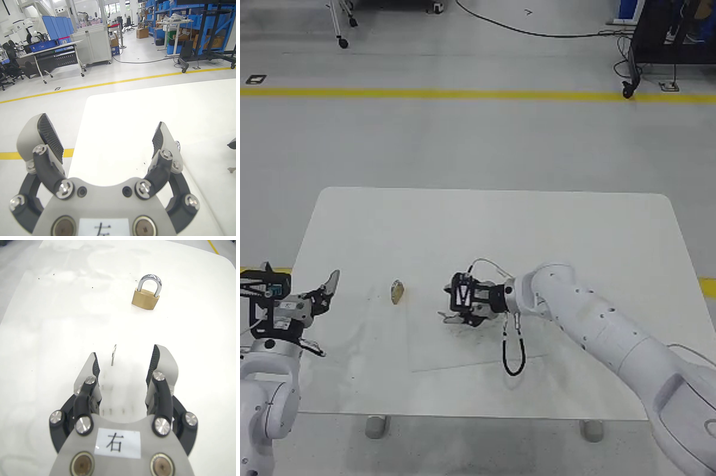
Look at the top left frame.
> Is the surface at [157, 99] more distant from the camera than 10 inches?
yes
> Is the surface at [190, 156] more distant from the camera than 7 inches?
yes
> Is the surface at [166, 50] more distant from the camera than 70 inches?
yes
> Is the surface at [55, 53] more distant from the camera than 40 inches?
yes
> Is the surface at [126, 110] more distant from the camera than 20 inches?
no
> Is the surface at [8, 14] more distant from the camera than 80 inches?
yes
